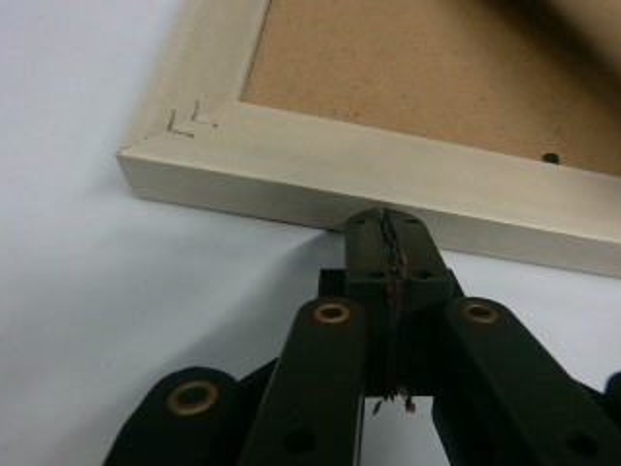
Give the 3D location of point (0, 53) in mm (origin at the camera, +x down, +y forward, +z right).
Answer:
(-72, 179, -124)

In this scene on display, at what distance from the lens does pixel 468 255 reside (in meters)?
0.151

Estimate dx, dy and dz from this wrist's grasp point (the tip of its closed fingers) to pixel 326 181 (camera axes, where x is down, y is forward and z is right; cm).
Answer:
(-1.0, 1.6, -0.8)

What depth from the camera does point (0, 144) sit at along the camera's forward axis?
15.9 centimetres

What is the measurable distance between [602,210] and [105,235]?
6.76 inches

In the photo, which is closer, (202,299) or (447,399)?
(447,399)

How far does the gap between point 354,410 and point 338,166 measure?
0.086m

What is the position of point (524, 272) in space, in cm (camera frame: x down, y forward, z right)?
(1.5, 15.1, 8.0)

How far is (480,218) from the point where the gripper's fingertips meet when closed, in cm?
4.2

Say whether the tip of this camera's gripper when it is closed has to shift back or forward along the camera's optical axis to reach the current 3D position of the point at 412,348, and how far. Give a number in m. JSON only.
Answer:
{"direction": "back", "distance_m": 0.027}

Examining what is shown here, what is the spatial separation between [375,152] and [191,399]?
0.314 ft

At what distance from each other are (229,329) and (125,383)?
3.3 cm

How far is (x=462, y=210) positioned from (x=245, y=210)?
7.4 cm

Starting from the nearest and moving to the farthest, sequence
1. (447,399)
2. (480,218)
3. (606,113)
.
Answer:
(447,399) < (480,218) < (606,113)

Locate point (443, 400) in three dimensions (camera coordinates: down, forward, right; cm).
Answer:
(3.1, 7.6, 2.5)

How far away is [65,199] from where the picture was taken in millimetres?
152

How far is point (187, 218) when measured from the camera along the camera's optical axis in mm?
152

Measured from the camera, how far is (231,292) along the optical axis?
0.141 metres

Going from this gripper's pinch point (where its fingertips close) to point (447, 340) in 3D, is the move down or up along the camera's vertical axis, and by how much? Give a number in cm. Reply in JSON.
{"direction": "down", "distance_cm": 2.3}

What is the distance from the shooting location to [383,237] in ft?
0.317

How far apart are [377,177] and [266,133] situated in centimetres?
3.8

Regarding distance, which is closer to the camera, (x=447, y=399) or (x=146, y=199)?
(x=447, y=399)

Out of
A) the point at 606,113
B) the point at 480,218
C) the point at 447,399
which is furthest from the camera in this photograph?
the point at 606,113

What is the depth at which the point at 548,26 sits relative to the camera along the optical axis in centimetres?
21.3

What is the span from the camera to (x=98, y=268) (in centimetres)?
14.1

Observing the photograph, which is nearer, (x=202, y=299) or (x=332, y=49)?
(x=202, y=299)

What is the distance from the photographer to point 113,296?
137 mm
